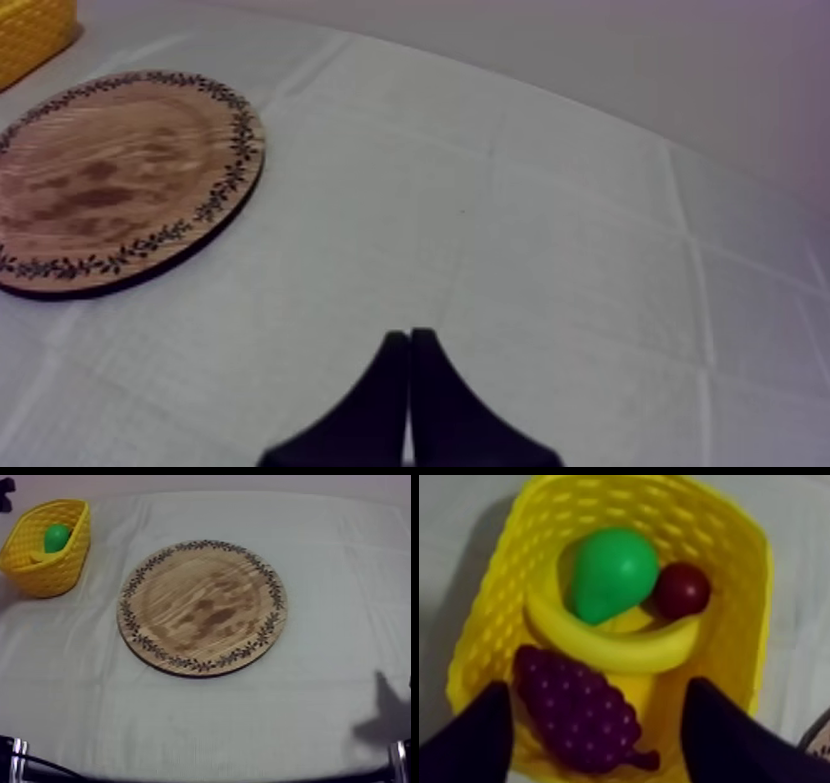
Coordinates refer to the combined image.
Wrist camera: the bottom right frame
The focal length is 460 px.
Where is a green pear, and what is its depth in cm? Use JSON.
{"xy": [610, 572], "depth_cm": 36.6}
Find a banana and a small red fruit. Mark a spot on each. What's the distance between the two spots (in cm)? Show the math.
Banana: pixel (613, 645), depth ~ 36.5 cm
Small red fruit: pixel (681, 590), depth ~ 38.0 cm
Offset in the image plane ~ 7.3 cm
Depth offset = 38.0 - 36.5 = 1.5 cm
Distance = sqrt(offset in the image plane**2 + depth offset**2) = sqrt(7.3**2 + 1.5**2) = 7.5 cm
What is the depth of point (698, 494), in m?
0.350
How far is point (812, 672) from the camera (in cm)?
40.9
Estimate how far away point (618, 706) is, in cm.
31.1
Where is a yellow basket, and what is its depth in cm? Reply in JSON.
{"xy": [489, 613], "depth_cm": 29.8}
